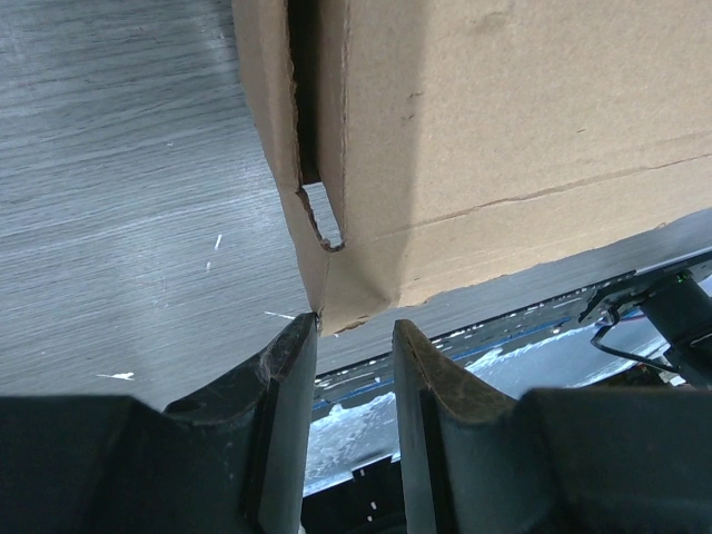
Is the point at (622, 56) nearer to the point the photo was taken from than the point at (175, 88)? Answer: yes
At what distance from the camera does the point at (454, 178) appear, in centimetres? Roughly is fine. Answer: ~10 cm
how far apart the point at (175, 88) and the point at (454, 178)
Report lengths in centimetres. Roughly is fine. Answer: ~10 cm
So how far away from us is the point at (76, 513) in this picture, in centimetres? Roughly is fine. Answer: ~3 cm
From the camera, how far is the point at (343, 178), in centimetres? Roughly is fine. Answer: ~9 cm
